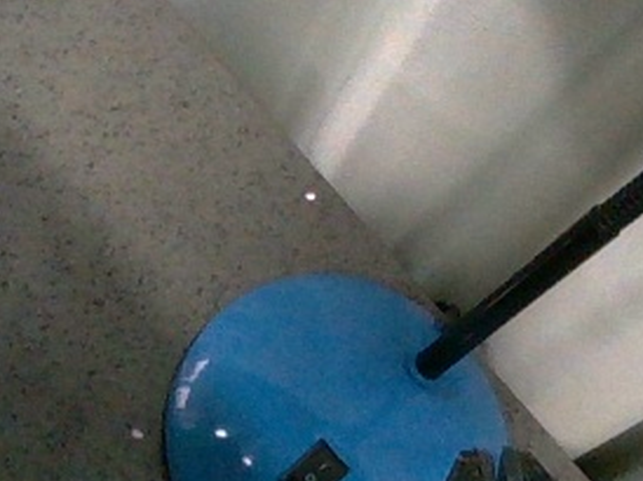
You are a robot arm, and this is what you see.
Any idea how far the spot at pixel (348, 224) is from the spot at pixel (484, 198)? Give it in centimeters. A rough figure will do. Digits only.
=> 6
Give me the range from the camera to the spot at pixel (313, 430). Give it in centimeters. A rough figure will do. Digits only.
=> 33
What distance separates the spot at pixel (559, 125) from the camera? Give it in centimeters. A rough figure will do. Digits only.
=> 38
Range to the spot at pixel (34, 41)? Give it in centimeters. A rough figure will do. Digits only.
=> 42
